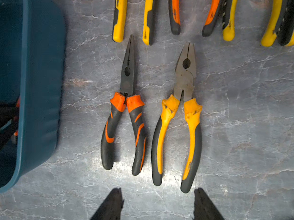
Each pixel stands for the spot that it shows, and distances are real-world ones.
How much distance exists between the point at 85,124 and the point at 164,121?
11.9cm

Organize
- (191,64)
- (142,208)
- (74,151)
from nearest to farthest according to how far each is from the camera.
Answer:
(191,64)
(142,208)
(74,151)

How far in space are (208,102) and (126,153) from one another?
12.6 cm

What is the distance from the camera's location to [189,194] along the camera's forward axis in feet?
0.66

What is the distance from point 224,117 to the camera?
7.19 inches

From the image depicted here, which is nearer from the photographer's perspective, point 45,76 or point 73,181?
point 45,76

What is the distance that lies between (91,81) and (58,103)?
57 millimetres

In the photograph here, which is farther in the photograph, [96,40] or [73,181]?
[73,181]

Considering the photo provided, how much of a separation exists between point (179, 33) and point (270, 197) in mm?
208

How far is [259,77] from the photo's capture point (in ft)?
0.56

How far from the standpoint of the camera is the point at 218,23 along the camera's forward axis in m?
0.17

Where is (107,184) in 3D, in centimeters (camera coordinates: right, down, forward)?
(-5.6, 10.1, 23.3)

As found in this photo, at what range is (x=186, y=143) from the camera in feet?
0.65

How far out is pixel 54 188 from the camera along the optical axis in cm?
25.8

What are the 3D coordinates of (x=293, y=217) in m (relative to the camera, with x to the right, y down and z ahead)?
(0.169, 0.116, 0.173)

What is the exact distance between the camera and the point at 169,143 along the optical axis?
0.20m

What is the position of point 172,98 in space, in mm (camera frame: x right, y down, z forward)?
(30, -12, 179)

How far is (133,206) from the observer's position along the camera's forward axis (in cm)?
22.5

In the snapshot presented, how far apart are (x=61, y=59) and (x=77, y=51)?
23mm

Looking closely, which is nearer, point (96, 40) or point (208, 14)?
point (208, 14)

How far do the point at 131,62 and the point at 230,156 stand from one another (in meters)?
0.16

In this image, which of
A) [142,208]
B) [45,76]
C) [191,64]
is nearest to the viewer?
[191,64]

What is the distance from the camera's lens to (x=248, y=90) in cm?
17.3
